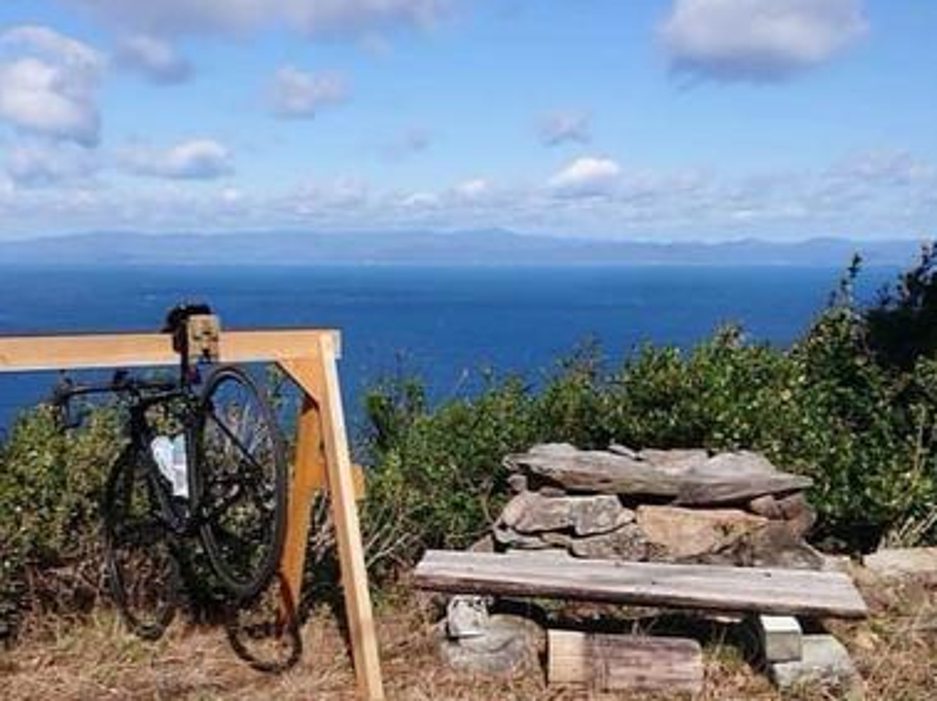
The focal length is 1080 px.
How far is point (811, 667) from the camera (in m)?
4.582
